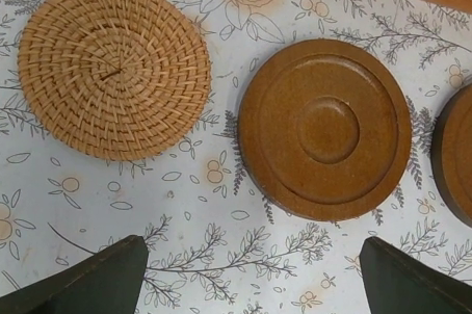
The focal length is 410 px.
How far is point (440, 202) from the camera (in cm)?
26.9
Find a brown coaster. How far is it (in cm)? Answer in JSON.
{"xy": [325, 116], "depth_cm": 24.5}
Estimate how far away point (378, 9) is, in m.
0.261
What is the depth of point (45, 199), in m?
0.213
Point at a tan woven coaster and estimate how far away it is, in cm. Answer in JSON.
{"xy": [115, 77], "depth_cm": 21.7}
